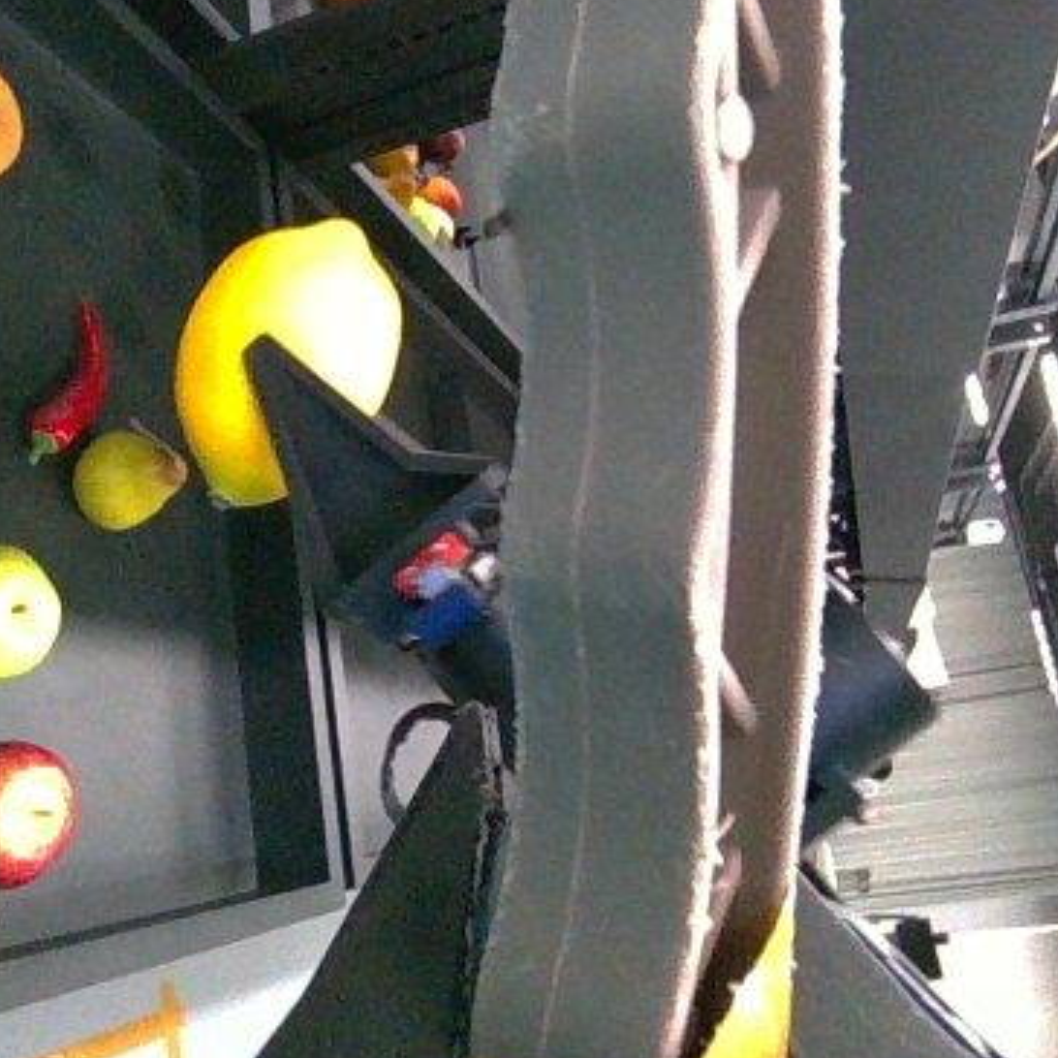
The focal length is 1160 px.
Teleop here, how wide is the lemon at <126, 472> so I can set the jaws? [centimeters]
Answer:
7.2 centimeters
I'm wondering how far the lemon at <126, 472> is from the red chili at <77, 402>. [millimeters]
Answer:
60 millimeters
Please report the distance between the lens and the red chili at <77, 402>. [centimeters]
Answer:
80.4 centimeters
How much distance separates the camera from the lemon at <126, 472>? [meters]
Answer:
0.800 meters
